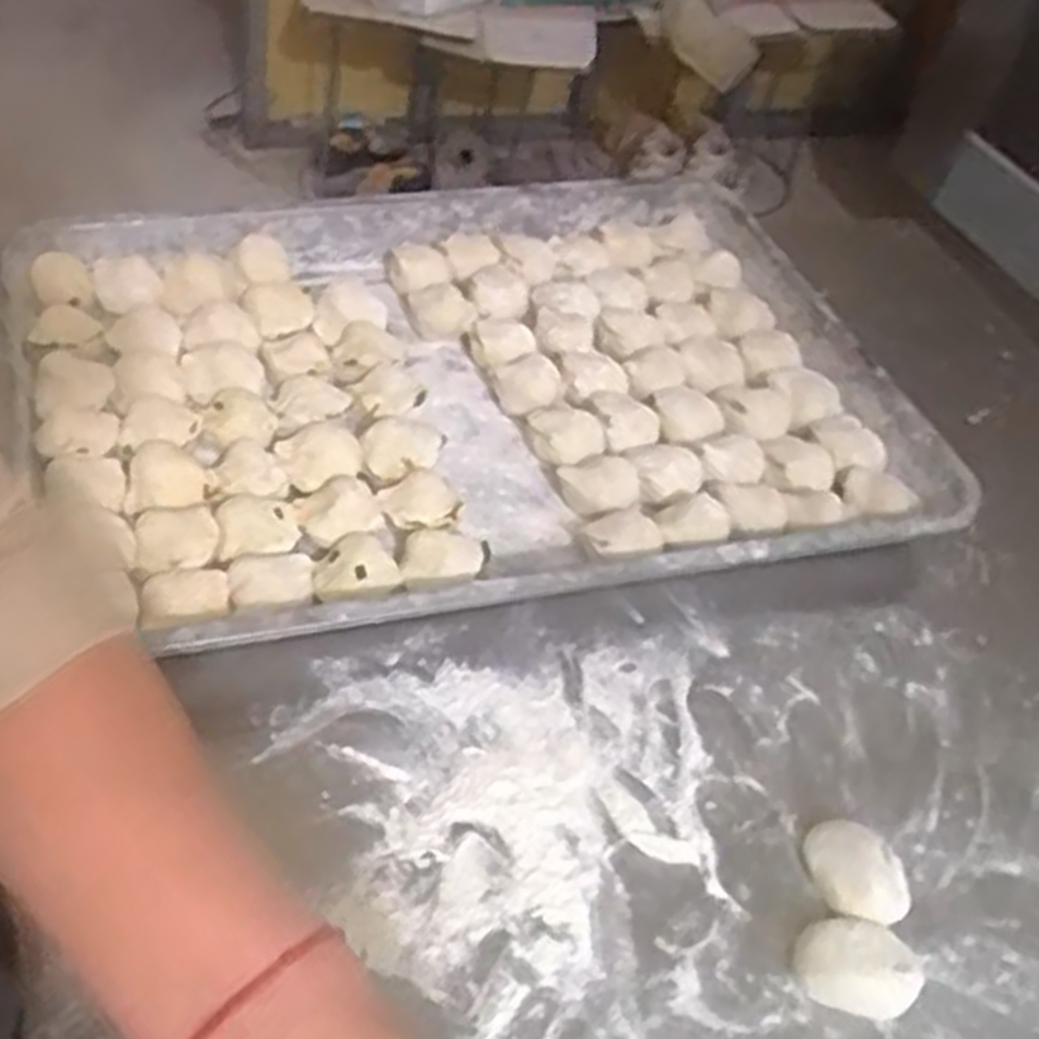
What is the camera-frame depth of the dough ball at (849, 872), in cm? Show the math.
Edges: (808, 872), (905, 872)
Actual size parallel to the image plane: about 4.8 cm
Apparent size = 905 - 808 = 97 px
Focal length: about 1080 px
Depth = focal length * actual size / apparent size = 1080 * 4.8 / 97 = 53.4 cm
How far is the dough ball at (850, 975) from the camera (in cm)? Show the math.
Edges: (792, 968), (922, 968)
Actual size parallel to the image plane: about 6.0 cm
Apparent size = 922 - 792 = 130 px
Depth = focal length * actual size / apparent size = 1080 * 6.0 / 130 = 49.8 cm
